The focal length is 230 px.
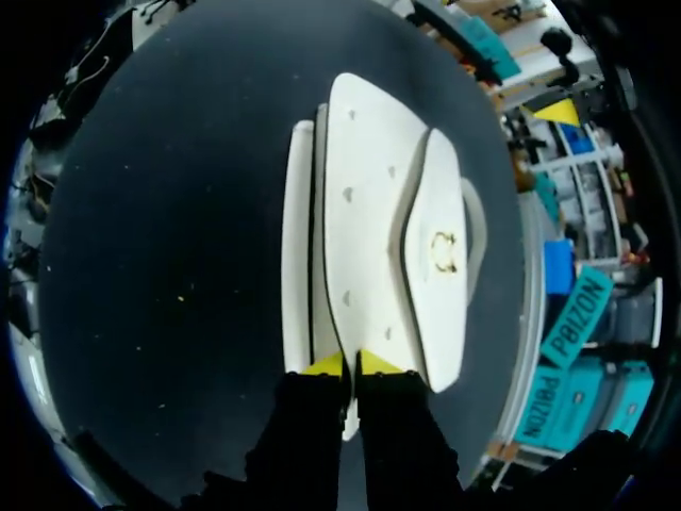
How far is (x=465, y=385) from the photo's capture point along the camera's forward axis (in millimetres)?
246

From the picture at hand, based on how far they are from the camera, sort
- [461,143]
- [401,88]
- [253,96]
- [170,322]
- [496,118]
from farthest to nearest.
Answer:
1. [496,118]
2. [461,143]
3. [401,88]
4. [253,96]
5. [170,322]

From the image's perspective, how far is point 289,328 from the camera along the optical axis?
13.7 cm

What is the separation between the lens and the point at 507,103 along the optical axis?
2.01m

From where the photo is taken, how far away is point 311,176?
14.7 cm

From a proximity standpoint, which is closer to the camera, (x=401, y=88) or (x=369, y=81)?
(x=369, y=81)

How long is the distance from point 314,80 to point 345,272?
0.595 feet

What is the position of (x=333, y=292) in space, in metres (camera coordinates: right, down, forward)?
(-0.008, 0.012, 0.100)

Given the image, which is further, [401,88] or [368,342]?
[401,88]

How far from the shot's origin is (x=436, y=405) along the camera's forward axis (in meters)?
0.21

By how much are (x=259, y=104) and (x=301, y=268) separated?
130 millimetres

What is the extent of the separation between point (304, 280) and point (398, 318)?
0.203 feet

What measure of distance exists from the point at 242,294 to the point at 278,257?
0.03m

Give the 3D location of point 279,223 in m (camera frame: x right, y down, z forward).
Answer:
(-0.047, -0.027, 0.139)

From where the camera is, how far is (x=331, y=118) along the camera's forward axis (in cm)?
9.8

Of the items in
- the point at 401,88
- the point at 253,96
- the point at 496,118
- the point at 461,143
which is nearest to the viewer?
the point at 253,96

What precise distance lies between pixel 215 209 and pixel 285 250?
5.3 centimetres

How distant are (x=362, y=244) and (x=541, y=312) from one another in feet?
2.70

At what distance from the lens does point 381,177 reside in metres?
0.12

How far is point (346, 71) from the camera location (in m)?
0.17

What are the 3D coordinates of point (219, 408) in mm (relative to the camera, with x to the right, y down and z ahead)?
(-85, 93, 106)

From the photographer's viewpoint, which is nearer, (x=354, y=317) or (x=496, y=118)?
(x=354, y=317)

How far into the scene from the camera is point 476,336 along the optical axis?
0.26 m
